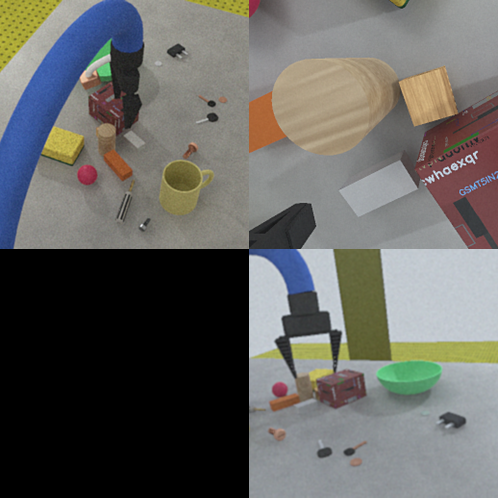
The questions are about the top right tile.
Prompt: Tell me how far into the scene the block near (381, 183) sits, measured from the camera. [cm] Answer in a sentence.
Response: Seen from the camera, the block near (381, 183) lies at a depth of 17.0 cm.

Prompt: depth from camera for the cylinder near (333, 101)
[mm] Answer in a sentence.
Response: The cylinder near (333, 101) lies at roughly 106 mm from the camera.

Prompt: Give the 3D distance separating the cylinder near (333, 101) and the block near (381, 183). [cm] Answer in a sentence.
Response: The direct distance between the cylinder near (333, 101) and the block near (381, 183) works out to 8.2 cm.

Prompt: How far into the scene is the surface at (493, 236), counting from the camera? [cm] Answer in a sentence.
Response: Measured from the camera, the surface at (493, 236) is 11.2 cm away.

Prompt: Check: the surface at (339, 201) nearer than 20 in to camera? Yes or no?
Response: yes

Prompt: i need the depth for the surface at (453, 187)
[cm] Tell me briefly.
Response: The depth of the surface at (453, 187) is 11.1 cm.

